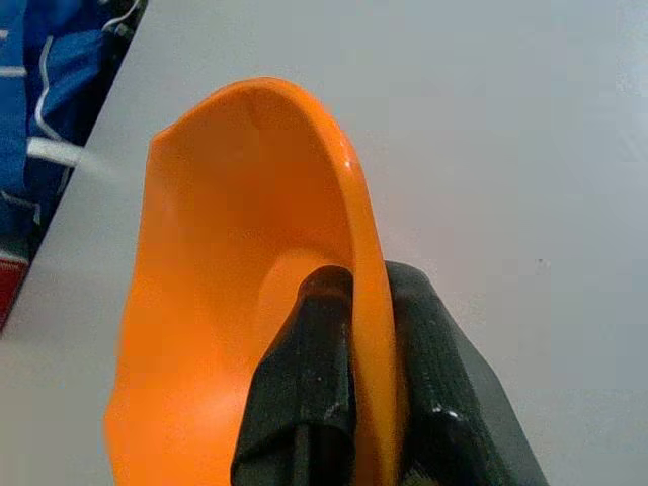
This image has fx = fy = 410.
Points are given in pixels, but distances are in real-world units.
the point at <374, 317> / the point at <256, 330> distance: 11 cm
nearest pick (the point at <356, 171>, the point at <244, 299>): the point at <356, 171>
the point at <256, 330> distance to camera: 16 cm
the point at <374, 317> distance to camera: 6 cm
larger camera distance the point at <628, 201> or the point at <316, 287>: the point at <628, 201>
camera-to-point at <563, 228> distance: 12 cm
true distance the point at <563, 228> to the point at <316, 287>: 8 cm
